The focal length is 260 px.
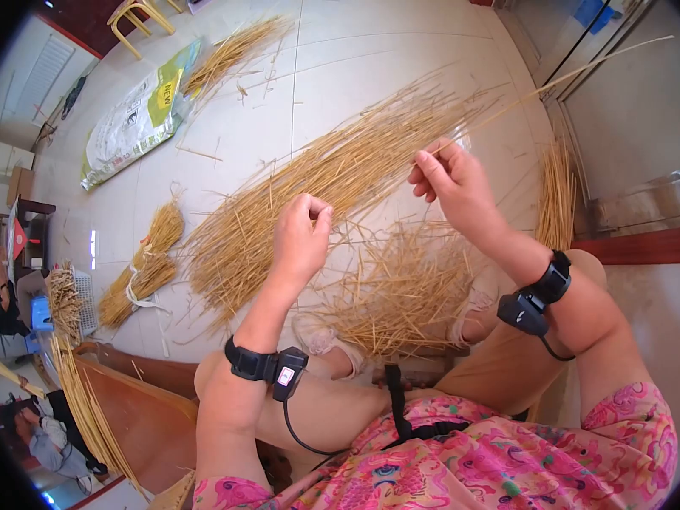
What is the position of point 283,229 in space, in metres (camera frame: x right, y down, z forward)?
(-0.066, -0.029, 0.300)

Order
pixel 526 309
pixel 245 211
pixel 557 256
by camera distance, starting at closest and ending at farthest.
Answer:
pixel 557 256 → pixel 526 309 → pixel 245 211

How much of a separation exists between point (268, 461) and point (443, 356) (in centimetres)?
61.8

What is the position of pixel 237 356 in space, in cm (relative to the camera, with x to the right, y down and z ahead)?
(-12.0, 11.8, 27.2)

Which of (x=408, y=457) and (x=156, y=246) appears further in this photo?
(x=156, y=246)

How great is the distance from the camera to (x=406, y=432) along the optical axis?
0.300 m

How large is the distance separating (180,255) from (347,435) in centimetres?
78.5

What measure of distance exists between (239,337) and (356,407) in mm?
261

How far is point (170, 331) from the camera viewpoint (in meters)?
0.807

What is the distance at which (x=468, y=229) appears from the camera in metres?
0.233

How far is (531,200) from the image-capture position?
62.5cm

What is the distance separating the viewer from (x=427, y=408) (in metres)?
0.344

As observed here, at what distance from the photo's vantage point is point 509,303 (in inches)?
9.17

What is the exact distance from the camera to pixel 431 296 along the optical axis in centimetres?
65.5

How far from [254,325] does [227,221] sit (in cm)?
57.9

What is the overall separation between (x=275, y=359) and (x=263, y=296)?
0.080m

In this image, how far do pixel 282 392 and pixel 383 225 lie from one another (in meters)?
0.524

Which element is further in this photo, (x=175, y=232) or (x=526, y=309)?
(x=175, y=232)

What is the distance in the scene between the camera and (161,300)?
824mm

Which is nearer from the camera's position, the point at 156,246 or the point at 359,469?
the point at 359,469

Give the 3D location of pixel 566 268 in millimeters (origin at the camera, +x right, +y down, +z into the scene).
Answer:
(237, 16, 198)

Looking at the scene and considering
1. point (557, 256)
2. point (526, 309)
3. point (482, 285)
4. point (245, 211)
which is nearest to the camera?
point (557, 256)

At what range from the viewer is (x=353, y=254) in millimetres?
716
